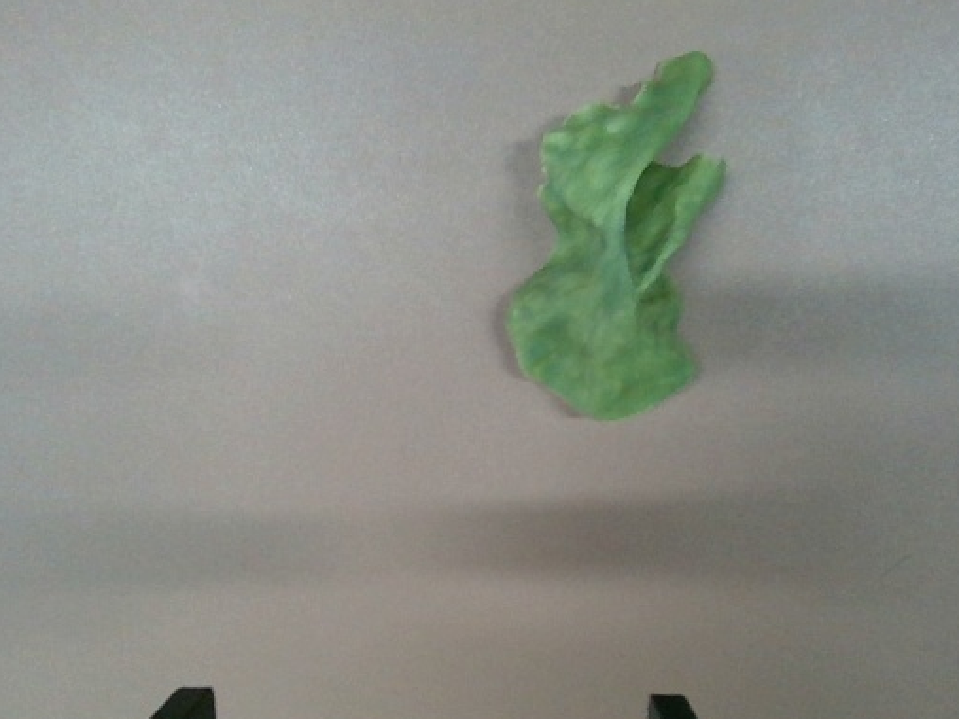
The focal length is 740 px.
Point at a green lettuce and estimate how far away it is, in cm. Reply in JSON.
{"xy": [592, 320], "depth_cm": 25.1}
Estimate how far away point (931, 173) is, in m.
0.268
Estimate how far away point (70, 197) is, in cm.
27.8
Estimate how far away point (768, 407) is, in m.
0.293
